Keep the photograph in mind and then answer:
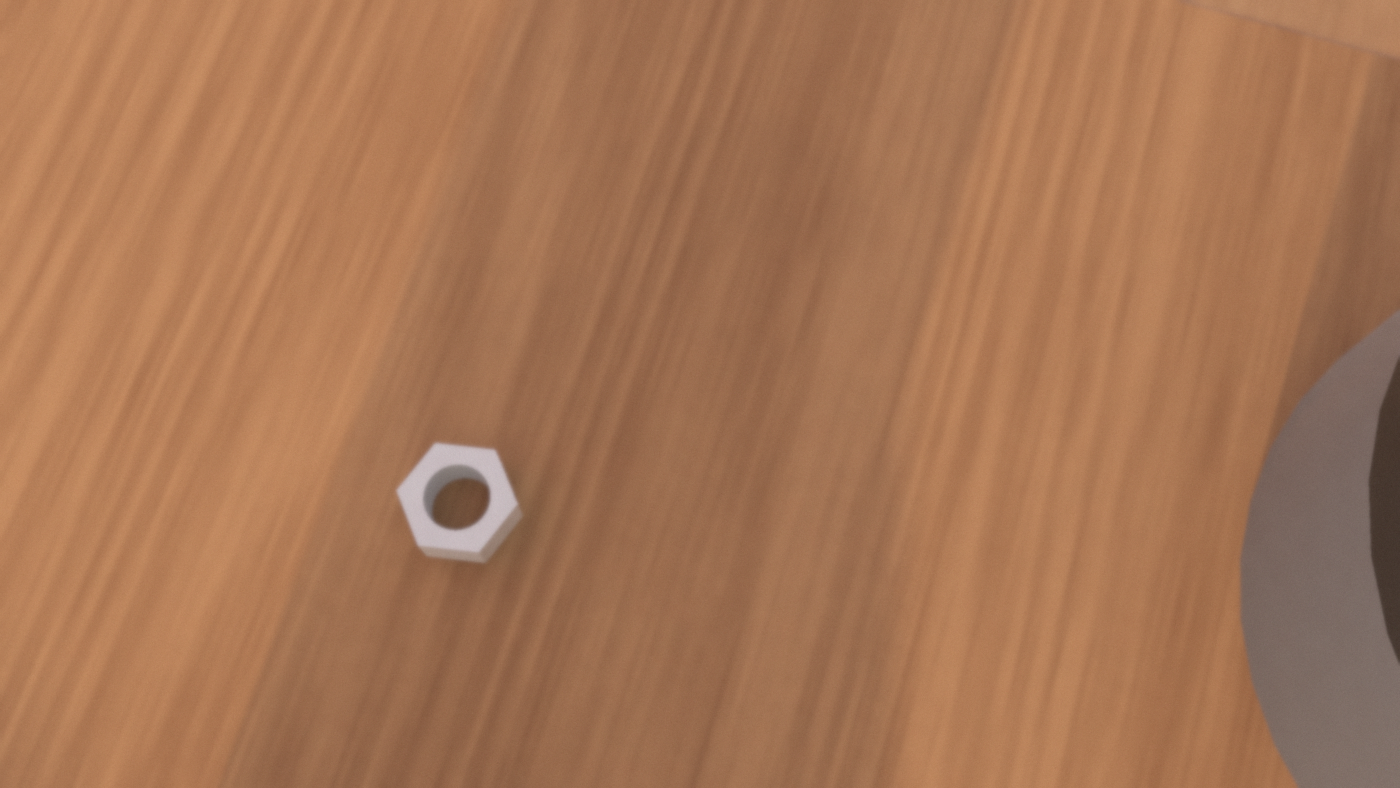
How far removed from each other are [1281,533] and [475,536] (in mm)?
94

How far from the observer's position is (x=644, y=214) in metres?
0.21

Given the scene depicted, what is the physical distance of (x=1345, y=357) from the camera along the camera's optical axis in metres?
0.20

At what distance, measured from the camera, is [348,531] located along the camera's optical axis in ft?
0.65

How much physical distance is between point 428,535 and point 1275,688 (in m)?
0.10

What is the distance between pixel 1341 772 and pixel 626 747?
81 millimetres

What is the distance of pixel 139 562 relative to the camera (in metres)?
0.20

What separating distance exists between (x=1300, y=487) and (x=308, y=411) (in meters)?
0.12

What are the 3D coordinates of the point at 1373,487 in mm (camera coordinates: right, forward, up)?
(67, 159, -9)

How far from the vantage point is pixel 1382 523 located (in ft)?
0.51

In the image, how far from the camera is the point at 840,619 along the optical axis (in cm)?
19.6

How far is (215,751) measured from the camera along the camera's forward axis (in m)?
0.19

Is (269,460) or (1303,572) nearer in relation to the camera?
(1303,572)

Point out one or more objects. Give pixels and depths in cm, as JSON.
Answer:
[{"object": "nut", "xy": [440, 474], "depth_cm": 19.6}]

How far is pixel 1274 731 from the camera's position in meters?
0.19

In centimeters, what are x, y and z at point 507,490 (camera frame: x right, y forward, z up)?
(-2.3, 19.4, -1.2)

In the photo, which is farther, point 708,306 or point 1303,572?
point 708,306
